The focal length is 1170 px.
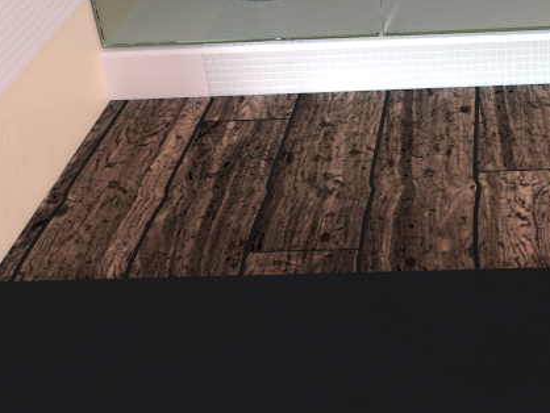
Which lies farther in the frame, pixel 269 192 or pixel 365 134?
pixel 365 134

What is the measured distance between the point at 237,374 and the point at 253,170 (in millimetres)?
1952

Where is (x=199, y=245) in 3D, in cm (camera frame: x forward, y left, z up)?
(223, 14, -7)

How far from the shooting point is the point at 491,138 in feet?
8.15

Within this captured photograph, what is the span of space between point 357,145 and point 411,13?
0.38 meters

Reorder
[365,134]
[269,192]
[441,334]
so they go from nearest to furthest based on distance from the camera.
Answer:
[441,334] → [269,192] → [365,134]

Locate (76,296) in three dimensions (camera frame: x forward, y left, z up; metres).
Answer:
(0.61, 0.10, -0.05)

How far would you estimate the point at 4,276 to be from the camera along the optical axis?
2.22 metres

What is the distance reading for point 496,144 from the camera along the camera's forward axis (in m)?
2.46

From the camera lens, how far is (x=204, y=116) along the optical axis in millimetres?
2762

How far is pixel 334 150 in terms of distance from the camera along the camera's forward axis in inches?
99.2

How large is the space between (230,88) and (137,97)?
0.23 m

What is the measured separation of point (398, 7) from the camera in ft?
8.82

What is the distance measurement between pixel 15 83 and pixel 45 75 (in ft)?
0.53

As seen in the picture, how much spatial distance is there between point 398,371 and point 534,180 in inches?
72.3

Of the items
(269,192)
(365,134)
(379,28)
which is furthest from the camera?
(379,28)

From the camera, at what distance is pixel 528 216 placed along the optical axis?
217cm

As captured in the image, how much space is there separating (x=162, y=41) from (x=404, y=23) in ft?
1.91

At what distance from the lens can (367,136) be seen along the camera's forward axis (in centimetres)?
257

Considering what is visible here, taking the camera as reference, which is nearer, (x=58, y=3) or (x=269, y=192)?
(x=269, y=192)

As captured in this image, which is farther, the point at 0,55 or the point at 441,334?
the point at 0,55

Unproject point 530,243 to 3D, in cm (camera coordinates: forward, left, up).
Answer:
(209, -46, -7)

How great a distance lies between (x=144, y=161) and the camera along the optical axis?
2585mm
